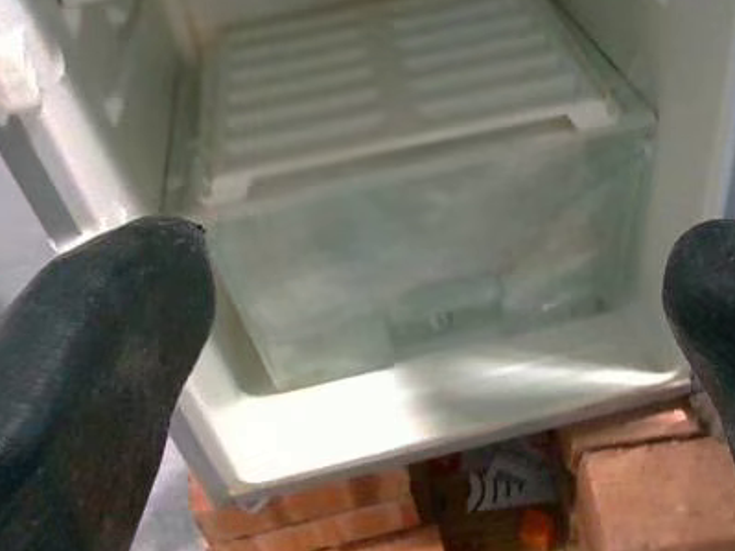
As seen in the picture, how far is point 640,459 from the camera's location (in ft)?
2.133

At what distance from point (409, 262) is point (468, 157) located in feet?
0.371

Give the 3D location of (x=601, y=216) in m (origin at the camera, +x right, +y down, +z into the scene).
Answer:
(0.194, -0.049, 0.615)

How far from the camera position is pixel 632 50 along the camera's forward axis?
1.796ft

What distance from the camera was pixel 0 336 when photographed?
6.9 cm

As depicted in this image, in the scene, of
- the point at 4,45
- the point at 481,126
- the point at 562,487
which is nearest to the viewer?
the point at 4,45

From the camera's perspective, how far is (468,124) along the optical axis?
0.536 m

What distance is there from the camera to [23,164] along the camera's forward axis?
0.405 metres

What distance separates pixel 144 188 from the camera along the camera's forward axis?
52.3 cm

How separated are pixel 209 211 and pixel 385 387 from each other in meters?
0.240

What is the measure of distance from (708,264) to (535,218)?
1.719ft

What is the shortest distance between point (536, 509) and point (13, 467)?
2.675 feet

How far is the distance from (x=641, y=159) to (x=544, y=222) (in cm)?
9.1

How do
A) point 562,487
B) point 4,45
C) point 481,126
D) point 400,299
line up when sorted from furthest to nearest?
point 562,487 → point 400,299 → point 481,126 → point 4,45

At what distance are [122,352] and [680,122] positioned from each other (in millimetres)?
512

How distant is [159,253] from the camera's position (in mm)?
86

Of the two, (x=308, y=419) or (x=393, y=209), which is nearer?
(x=393, y=209)

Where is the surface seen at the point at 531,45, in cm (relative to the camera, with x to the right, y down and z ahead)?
(13.3, -18.8, 59.6)

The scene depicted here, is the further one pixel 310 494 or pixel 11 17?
pixel 310 494

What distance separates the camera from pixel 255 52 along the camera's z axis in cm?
66.9

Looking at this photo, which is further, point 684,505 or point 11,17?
point 684,505

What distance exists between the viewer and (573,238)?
2.063ft

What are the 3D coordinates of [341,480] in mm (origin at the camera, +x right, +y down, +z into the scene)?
(-22, 176, 673)
